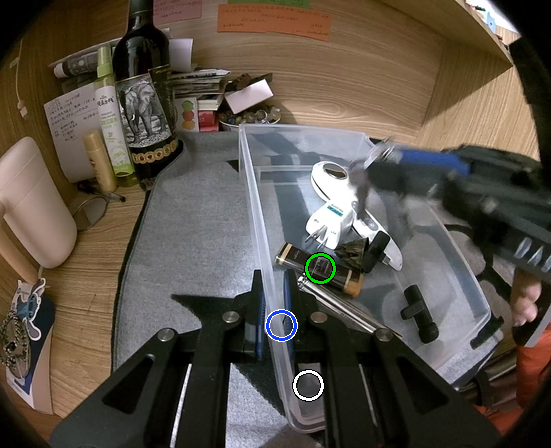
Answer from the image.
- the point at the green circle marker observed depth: 6.8 inches
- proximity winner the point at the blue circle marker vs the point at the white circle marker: the point at the blue circle marker
